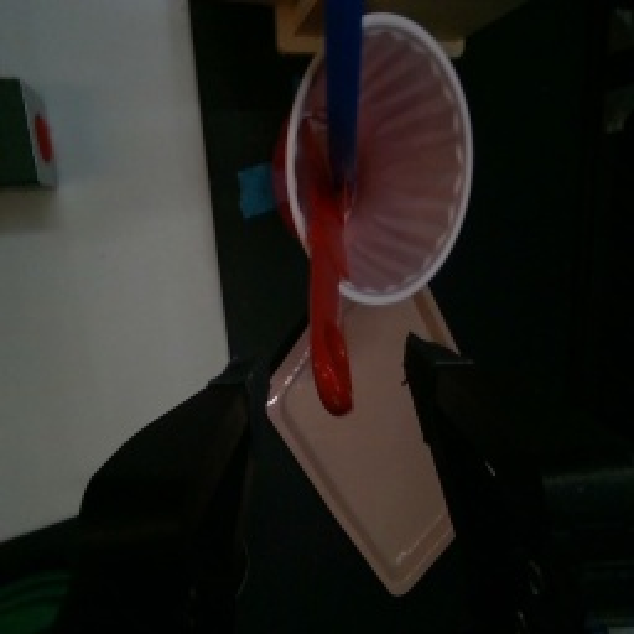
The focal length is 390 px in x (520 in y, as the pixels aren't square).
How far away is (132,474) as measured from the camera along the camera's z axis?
0.074 meters

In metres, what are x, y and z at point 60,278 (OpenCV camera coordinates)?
(-0.152, -0.017, 0.225)

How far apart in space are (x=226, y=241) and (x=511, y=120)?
24.6 cm

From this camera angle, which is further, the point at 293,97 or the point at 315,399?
the point at 315,399

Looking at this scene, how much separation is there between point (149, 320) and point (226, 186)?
0.081 m

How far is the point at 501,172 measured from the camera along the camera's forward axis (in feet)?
1.074

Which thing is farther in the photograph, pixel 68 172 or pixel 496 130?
pixel 496 130

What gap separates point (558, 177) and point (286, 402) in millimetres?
291

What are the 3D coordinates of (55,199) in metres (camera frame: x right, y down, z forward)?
(-0.149, -0.050, 0.216)

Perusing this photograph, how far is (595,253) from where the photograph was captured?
390 mm

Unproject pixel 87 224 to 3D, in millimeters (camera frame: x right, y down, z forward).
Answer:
(-135, -41, 225)

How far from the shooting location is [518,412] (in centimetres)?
8.7

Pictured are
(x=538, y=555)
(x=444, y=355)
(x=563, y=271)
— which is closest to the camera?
(x=538, y=555)

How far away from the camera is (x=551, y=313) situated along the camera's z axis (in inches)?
15.14

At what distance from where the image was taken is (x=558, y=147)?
0.346 m

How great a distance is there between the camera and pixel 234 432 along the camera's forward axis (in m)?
0.101

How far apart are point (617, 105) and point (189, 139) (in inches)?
15.27

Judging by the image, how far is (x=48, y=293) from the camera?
0.735ft

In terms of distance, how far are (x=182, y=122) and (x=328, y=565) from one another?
11.45 inches

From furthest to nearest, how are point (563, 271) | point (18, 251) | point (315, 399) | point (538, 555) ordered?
point (563, 271)
point (315, 399)
point (18, 251)
point (538, 555)

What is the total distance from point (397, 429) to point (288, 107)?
216mm

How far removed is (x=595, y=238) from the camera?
0.386m

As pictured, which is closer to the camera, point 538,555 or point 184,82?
point 538,555
